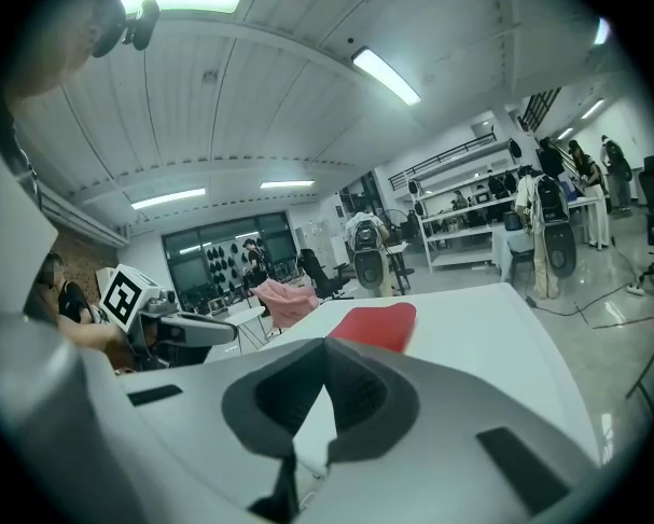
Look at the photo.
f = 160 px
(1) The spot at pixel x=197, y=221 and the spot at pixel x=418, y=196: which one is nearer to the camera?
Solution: The spot at pixel x=418, y=196
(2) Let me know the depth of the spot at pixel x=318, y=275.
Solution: 2.4 metres
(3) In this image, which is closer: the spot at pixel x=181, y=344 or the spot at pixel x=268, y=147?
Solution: The spot at pixel x=181, y=344
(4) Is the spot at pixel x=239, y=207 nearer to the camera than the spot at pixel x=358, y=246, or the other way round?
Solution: The spot at pixel x=358, y=246
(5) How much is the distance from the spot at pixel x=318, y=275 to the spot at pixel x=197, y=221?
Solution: 3.4 metres
